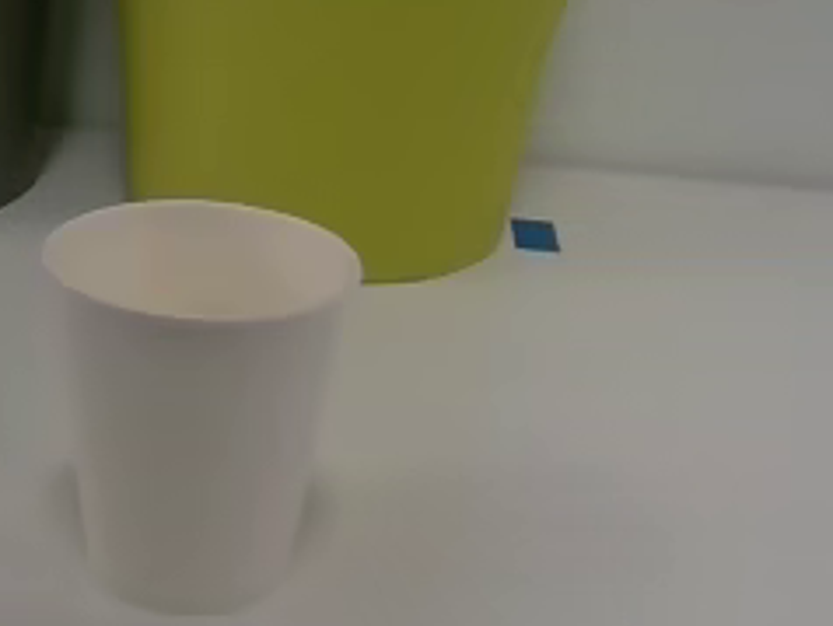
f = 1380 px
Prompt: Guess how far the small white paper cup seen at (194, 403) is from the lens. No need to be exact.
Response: 11 in.

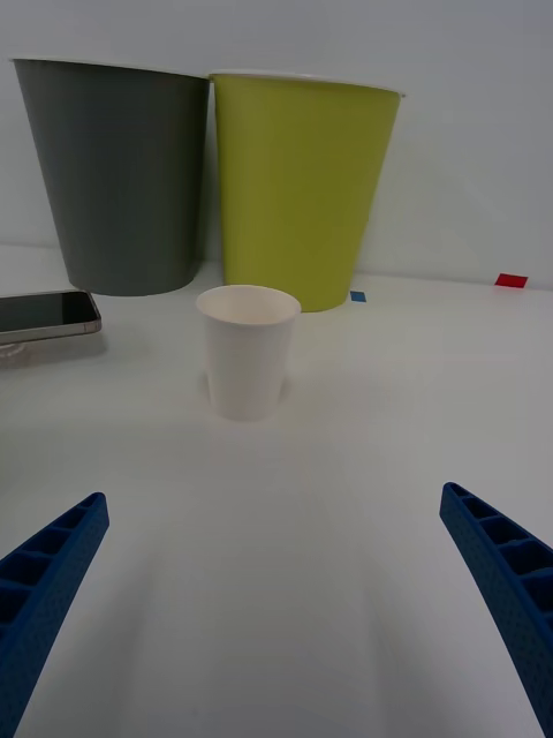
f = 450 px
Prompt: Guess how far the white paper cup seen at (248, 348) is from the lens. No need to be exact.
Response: 11 in.

